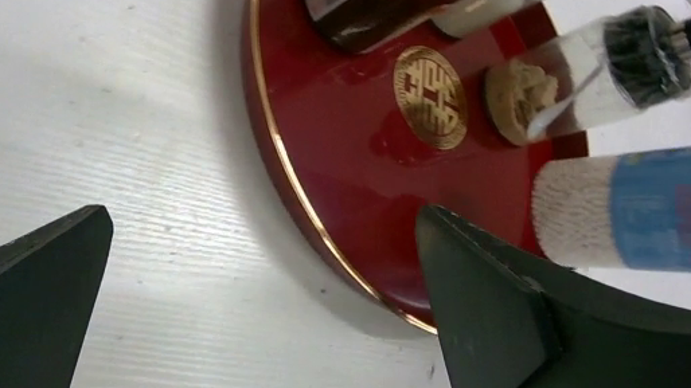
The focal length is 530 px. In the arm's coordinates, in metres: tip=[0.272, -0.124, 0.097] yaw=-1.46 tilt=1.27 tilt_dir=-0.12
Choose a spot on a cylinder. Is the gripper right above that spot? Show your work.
Cylinder: pixel (631, 210)
Going straight down, the gripper lands at: (147, 252)
Offset right in the picture ≈ 0.182 m
Offset up in the picture ≈ 0.019 m
Picture right, in the arm's axes = (cos(yaw), sin(yaw)) = (cos(-1.46), sin(-1.46)) = (0.111, -0.994)
Picture up, in the arm's axes = (-sin(yaw), cos(yaw)) = (0.994, 0.111)
Move = offset right · picture right + offset up · picture up = 0.182 · (0.111, -0.994) + 0.019 · (0.994, 0.111) = (0.039, -0.179) m
Goal = tip + move = (0.272, -0.124) + (0.039, -0.179) = (0.311, -0.303) m
Length of the move = √(0.039² + (-0.179)²) = 0.183 m
Lined up (within 0.02 m)? 0.183 ≥ 0.02, so no
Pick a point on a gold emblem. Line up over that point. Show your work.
Gold emblem: pixel (432, 95)
Going straight down, the gripper lands at: (147, 252)
Offset right in the picture ≈ 0.181 m
Offset up in the picture ≈ 0.114 m
Picture right, in the arm's axes = (cos(yaw), sin(yaw)) = (cos(-1.46), sin(-1.46)) = (0.111, -0.994)
Picture up, in the arm's axes = (-sin(yaw), cos(yaw)) = (0.994, 0.111)
Move = offset right · picture right + offset up · picture up = 0.181 · (0.111, -0.994) + 0.114 · (0.994, 0.111) = (0.133, -0.167) m
Goal = tip + move = (0.272, -0.124) + (0.133, -0.167) = (0.405, -0.291) m
Length of the move = √(0.133² + (-0.167)²) = 0.213 m
Lined up before the move (within 0.02 m)? 0.213 ≥ 0.02, so no
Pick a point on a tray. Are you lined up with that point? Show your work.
Tray: pixel (328, 138)
Going straight down, the gripper lands at: (147, 252)
Offset right in the picture ≈ 0.094 m
Offset up in the picture ≈ 0.067 m
Picture right, in the arm's axes = (cos(yaw), sin(yaw)) = (cos(-1.46), sin(-1.46)) = (0.111, -0.994)
Picture up, in the arm's axes = (-sin(yaw), cos(yaw)) = (0.994, 0.111)
Move = offset right · picture right + offset up · picture up = 0.094 · (0.111, -0.994) + 0.067 · (0.994, 0.111) = (0.077, -0.086) m
Goal = tip + move = (0.272, -0.124) + (0.077, -0.086) = (0.349, -0.210) m
Length of the move = √(0.077² + (-0.086)²) = 0.115 m
Lined up (within 0.02 m)? 0.115 ≥ 0.02, so no
